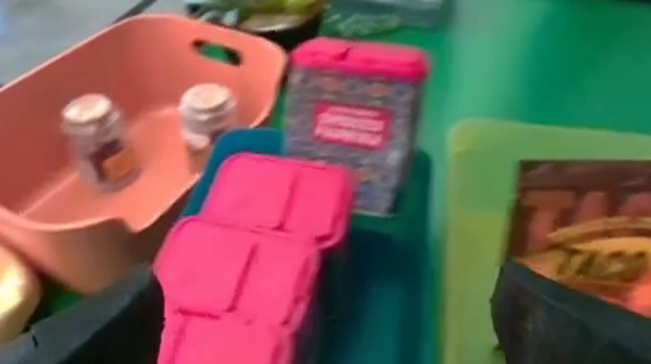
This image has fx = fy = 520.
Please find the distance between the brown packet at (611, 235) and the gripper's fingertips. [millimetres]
Approx. 157 mm
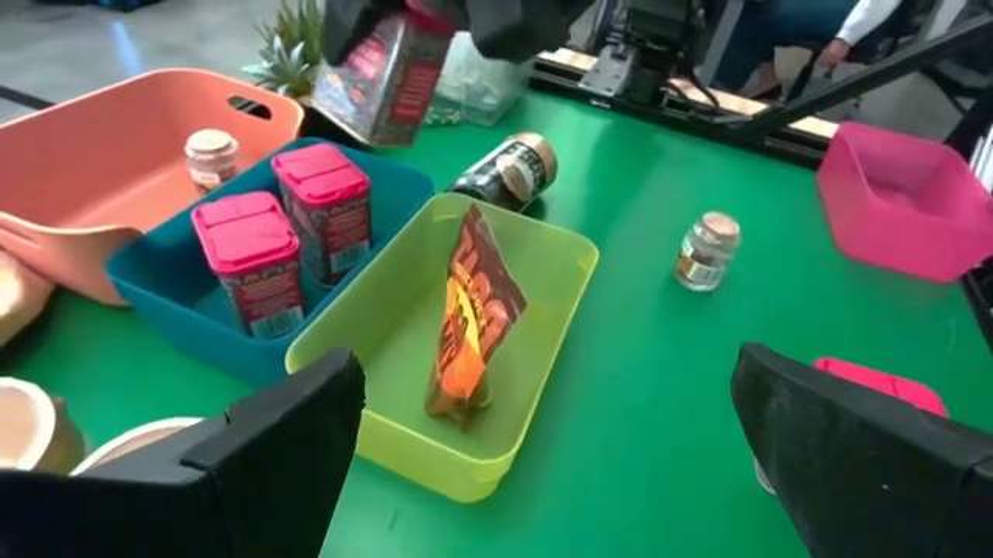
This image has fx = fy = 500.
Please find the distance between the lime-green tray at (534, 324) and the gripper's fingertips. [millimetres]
Approx. 267 mm
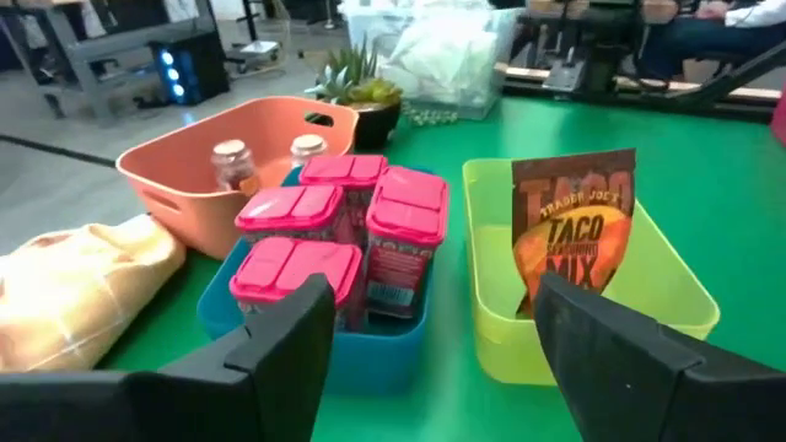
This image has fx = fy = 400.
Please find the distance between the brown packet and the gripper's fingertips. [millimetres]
Approx. 175 mm
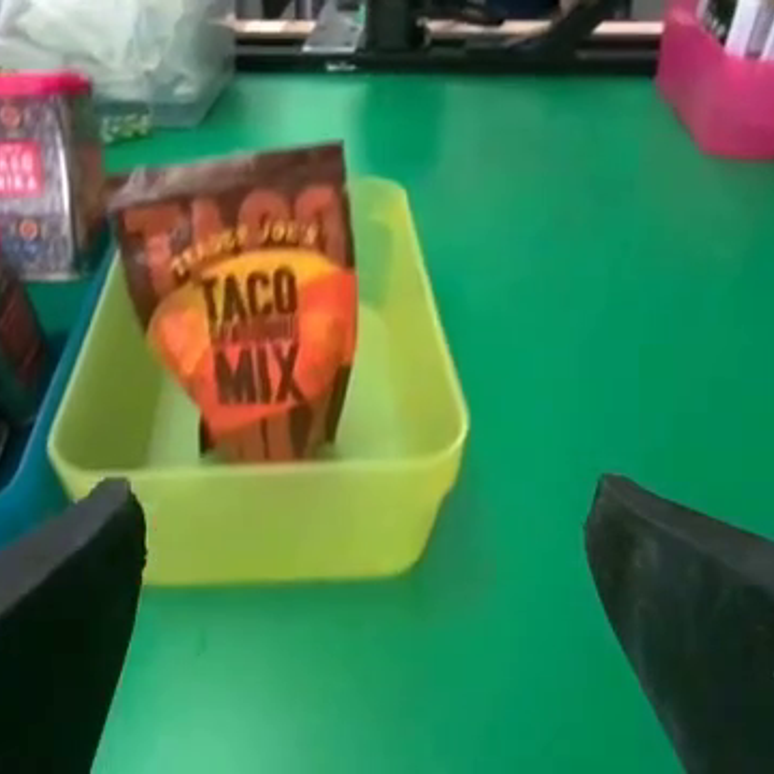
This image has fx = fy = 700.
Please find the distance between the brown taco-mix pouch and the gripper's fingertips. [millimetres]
Approx. 147 mm
